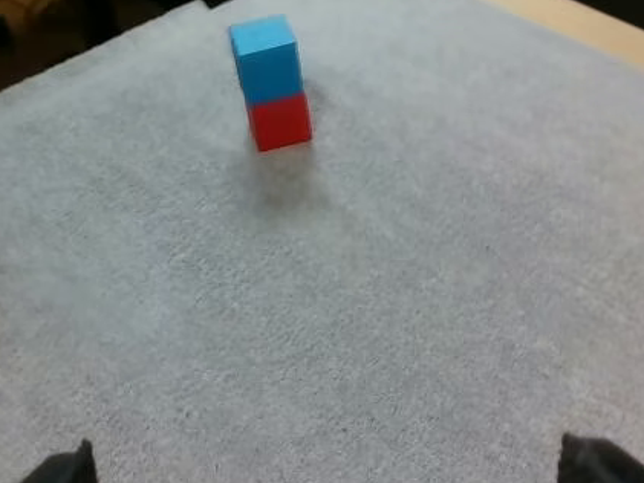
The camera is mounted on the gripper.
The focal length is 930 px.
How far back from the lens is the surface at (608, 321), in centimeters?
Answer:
Close to 51.8 cm.
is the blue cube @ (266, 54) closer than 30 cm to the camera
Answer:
nope
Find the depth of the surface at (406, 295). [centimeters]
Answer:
It's about 54.3 cm away.
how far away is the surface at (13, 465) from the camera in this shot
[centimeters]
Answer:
It's about 47.6 cm away.
